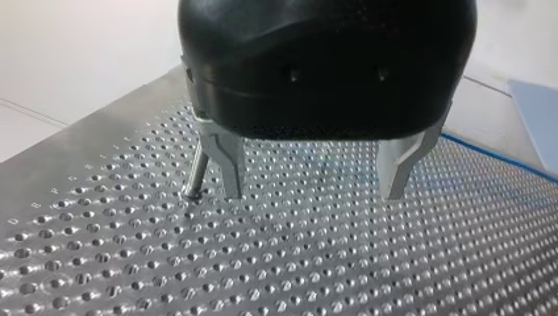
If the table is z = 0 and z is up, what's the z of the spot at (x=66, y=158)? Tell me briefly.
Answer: Measured up from the table, the spot at (x=66, y=158) is at 0.0 cm.
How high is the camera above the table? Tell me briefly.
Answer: The camera is 21.3 cm above the table.
